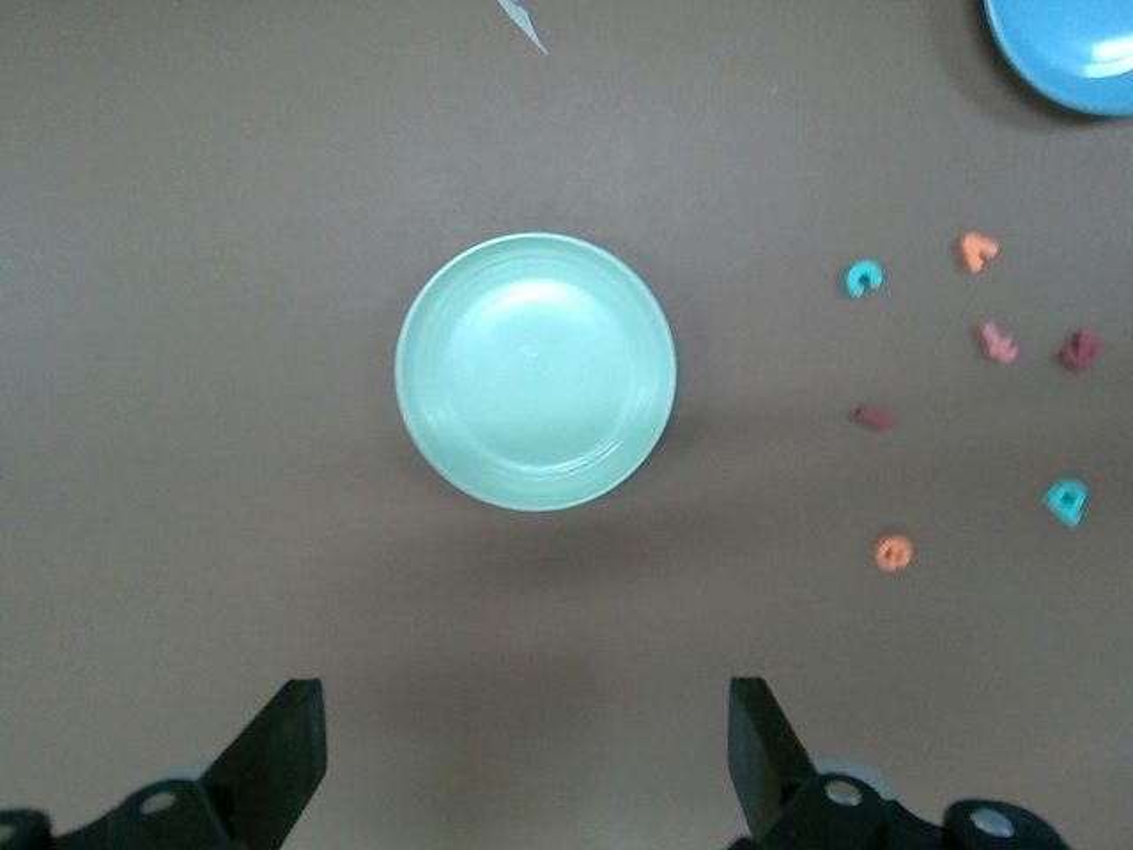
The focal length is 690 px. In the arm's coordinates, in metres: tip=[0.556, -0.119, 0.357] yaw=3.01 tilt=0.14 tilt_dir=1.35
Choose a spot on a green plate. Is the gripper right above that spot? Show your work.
Green plate: pixel (537, 355)
Spot straight below the gripper: (564, 409)
Gap right in the image ≈ -0.019 m
Gap up in the image ≈ 0.041 m
Image right, in the arm's axes = (cos(yaw), sin(yaw)) = (cos(3.01), sin(3.01)) = (-0.991, 0.131)
Image up, in the arm's axes = (-sin(yaw), cos(yaw)) = (-0.131, -0.991)
Move = gap right × image right + gap up × image up = -0.019 × (-0.991, 0.131) + 0.041 × (-0.131, -0.991) = (0.013, -0.043) m
New position = tip + move = (0.556, -0.119) + (0.013, -0.043) = (0.569, -0.162) m
Distance to move = √(0.013² + (-0.043)²) = 0.045 m
Lined up (within 0.02 m)? 0.045 ≥ 0.02, so no
